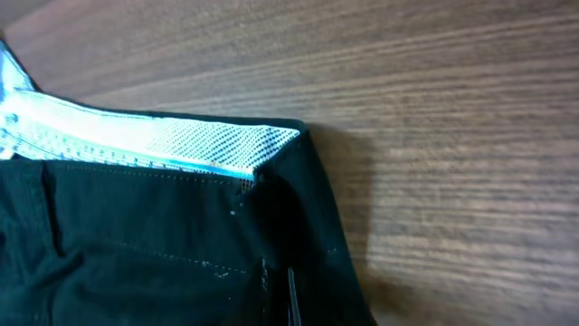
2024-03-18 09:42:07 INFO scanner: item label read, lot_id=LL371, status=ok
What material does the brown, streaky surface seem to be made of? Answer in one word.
Wood

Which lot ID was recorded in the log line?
The recorded lot ID was LL371.

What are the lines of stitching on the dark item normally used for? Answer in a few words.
Holding pieces together

Can you estimate how far point (535, 144) is from the spot located at (181, 144)? Tell me briefly.
Approximately 5.0 inches.

How far is point (111, 295) from where the picture was taken? Tell me briefly.
Roughly 5.6 inches.

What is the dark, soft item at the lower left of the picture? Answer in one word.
Cloth

How far does the camera sit from the spot located at (181, 144)? Answer in a sentence.
That's 5.3 inches.

